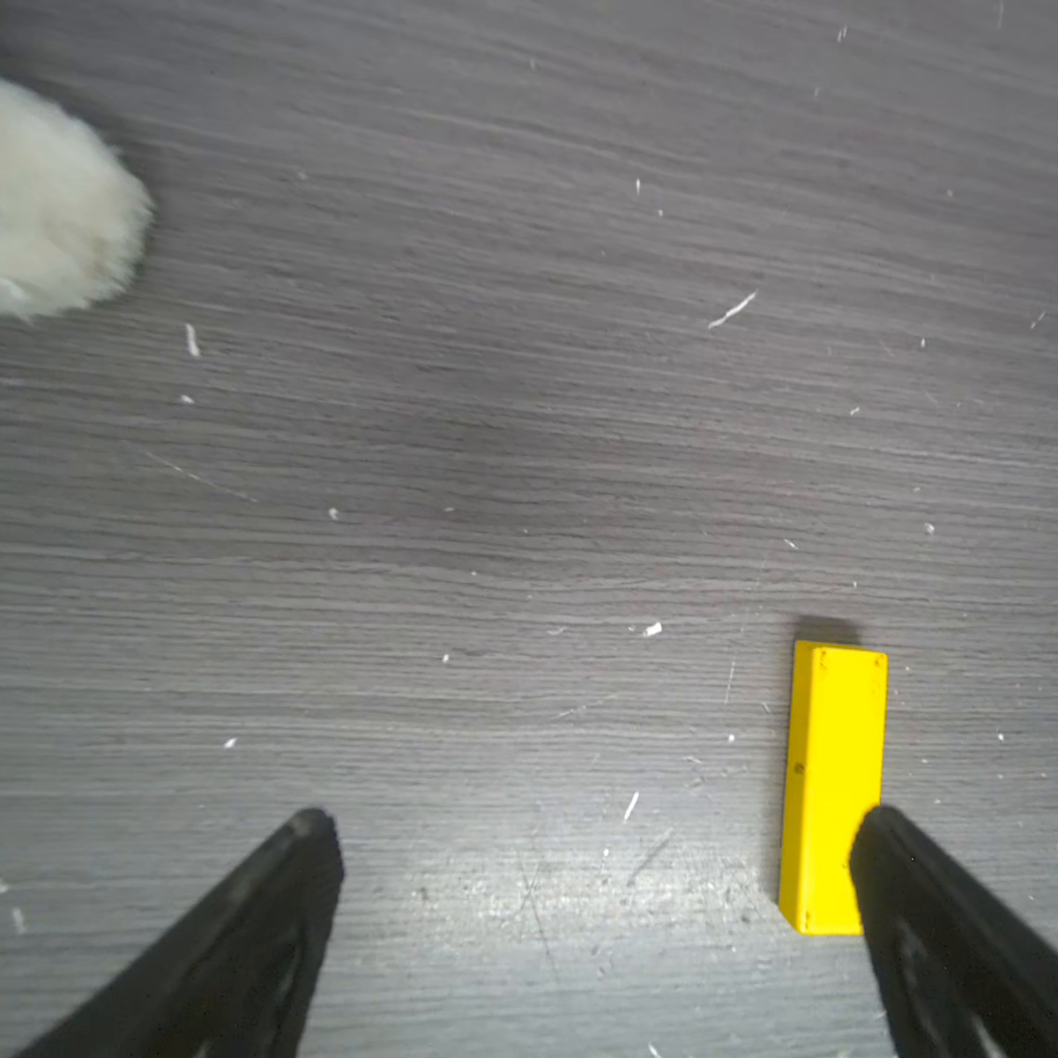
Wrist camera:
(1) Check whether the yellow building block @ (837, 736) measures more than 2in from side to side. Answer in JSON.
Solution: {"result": false}
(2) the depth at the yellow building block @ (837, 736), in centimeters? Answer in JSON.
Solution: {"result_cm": 20.4}
